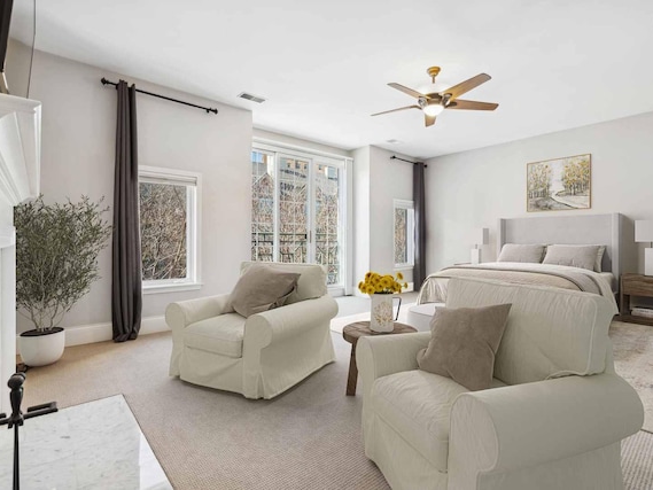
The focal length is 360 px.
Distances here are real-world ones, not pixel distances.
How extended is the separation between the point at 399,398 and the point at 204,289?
138 inches

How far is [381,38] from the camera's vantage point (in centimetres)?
305

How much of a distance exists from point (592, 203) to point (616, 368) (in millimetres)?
3202

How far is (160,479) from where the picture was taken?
163 centimetres

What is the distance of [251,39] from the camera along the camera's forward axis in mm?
3115

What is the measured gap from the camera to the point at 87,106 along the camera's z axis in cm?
366

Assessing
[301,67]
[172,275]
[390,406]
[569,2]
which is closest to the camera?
[390,406]

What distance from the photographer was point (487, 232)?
242 inches

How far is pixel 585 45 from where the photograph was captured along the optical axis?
3067 mm

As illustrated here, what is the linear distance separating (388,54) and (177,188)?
275cm

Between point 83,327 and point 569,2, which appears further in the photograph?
point 83,327

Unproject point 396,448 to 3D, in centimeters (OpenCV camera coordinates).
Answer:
(28, 82, 146)

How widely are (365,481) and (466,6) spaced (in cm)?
306

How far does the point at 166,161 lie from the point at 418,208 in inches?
187

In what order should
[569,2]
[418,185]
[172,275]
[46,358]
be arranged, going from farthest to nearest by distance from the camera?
[418,185] → [172,275] → [46,358] → [569,2]

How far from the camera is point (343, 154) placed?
22.1 feet

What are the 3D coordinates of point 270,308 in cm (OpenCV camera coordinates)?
(-41, 46, 268)

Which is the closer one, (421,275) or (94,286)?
(94,286)

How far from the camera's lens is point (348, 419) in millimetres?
2116

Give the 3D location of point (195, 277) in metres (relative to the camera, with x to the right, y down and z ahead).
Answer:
(-1.55, 0.38, 4.39)

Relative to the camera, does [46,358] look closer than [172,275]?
Yes

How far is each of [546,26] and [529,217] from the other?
358 cm

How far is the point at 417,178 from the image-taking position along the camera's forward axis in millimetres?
7221
